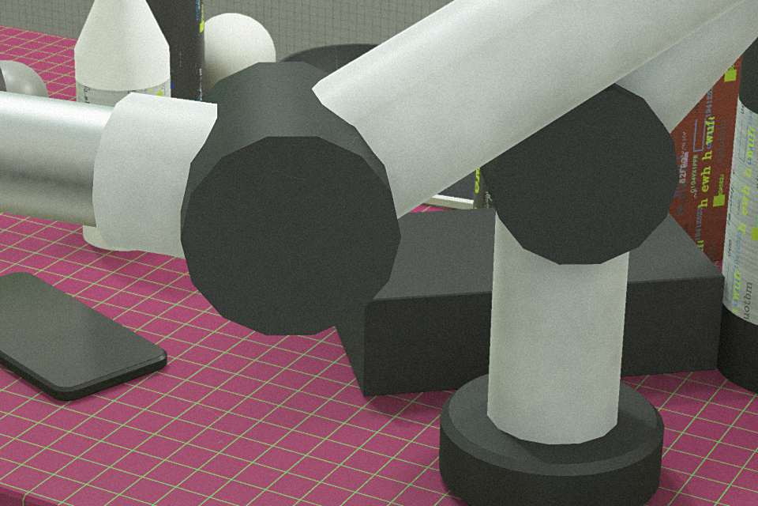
How far is the phone near 67,341 from me, looking through this camera, in millimeters?
=> 1088mm
Give the 3D distance separating the phone near 67,341 and pixel 379,213. In millimeters, please.
=> 389mm
Tell me the distance between the camera and pixel 138,353. In millimeters, please.
=> 1076mm
Not the pixel distance, the real one: how far is pixel 437,409 from pixel 24,345, in millimeters?
=> 234mm
Depth of pixel 592,342 from the viewer, in millimeters?
=> 915mm
Estimate the camera's range to pixel 437,409. In millimeters, please.
=> 1039mm
